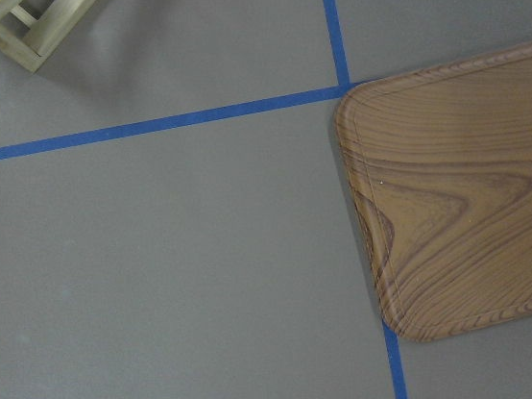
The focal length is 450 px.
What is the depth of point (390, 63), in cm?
37.6
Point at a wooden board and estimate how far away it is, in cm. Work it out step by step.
Location: (439, 142)
Opposite edges: (432, 68), (495, 322)
Apparent size = sqrt((495 - 432)^2 + (322 - 68)^2) = 262 px
True size ≈ 21.3 cm
Distance from the camera = focal length * true size / apparent size = 450 * 21.3 / 262 = 36.6 cm
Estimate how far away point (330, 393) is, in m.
0.37
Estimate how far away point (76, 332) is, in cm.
37.5
